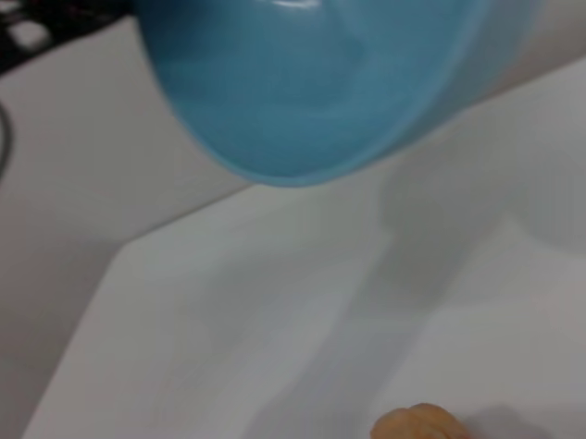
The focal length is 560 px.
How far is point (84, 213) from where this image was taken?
625 millimetres

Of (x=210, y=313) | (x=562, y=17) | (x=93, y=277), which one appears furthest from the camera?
(x=93, y=277)

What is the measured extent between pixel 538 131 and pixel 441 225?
81mm

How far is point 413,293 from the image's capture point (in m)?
0.343

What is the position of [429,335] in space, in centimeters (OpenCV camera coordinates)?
(7.7, 6.6, 31.9)

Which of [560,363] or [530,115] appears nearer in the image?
[560,363]

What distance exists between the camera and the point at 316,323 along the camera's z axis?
0.390 meters

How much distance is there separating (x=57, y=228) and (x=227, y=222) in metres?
0.223

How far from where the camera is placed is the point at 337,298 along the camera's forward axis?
0.388 metres

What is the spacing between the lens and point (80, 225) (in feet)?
2.116

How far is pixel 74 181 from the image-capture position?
578mm

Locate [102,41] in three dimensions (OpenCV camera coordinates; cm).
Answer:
(-14.4, -13.5, 42.9)

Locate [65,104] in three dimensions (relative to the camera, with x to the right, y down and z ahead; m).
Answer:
(-0.195, -0.098, 0.486)

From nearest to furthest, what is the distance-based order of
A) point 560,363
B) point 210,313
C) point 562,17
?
point 560,363
point 562,17
point 210,313

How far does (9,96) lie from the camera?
0.486 meters

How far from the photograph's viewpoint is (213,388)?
16.99 inches

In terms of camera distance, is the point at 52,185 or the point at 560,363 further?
the point at 52,185

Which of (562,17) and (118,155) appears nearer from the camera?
(562,17)

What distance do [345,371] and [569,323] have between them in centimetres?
13.5

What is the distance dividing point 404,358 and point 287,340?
10.5 cm

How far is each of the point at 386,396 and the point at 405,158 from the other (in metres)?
0.180

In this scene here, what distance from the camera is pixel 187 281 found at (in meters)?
0.556

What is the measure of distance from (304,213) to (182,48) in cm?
24.9
